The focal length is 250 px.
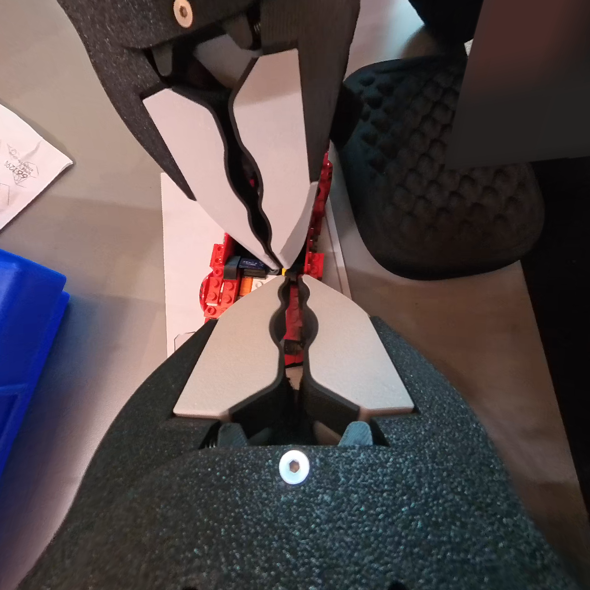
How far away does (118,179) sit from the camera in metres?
0.20

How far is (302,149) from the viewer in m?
0.10

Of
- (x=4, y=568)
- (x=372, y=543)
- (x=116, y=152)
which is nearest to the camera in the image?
(x=372, y=543)

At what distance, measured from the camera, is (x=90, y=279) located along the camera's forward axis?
0.18 meters

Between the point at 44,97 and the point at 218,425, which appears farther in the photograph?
the point at 44,97

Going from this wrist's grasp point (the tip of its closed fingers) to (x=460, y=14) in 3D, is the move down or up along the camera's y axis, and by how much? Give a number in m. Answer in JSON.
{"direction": "up", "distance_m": 0.218}

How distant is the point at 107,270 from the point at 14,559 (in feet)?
0.56

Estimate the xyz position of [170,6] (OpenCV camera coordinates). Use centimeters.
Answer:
(-3.7, -8.5, 7.3)

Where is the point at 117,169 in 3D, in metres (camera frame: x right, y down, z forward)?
(-0.143, -0.101, 0.199)

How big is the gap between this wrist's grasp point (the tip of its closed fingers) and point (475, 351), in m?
0.13

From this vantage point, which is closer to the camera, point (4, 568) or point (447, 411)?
point (447, 411)

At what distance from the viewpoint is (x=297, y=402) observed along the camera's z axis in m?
0.15

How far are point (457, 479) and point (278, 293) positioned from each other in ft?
0.27

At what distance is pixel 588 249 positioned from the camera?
0.14 metres

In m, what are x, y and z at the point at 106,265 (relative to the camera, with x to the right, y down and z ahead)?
(-0.137, -0.021, 0.179)

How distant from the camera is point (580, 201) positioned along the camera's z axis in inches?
6.03

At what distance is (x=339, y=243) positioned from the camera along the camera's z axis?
180 millimetres

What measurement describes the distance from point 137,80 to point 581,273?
0.24 m

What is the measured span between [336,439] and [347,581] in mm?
119

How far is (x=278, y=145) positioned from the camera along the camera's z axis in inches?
3.77

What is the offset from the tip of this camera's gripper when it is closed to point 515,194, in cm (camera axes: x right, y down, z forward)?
(14.9, -5.9, 2.3)

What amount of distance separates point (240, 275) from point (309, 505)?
0.426 feet

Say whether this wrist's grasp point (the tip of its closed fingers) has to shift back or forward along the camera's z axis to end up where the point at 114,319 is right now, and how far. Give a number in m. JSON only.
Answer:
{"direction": "forward", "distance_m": 0.025}

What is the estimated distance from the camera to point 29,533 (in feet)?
0.46

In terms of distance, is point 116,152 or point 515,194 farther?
point 116,152

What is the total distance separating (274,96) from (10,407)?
0.637 ft

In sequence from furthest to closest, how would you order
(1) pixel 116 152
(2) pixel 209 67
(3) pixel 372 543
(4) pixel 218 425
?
(1) pixel 116 152 > (2) pixel 209 67 > (4) pixel 218 425 > (3) pixel 372 543
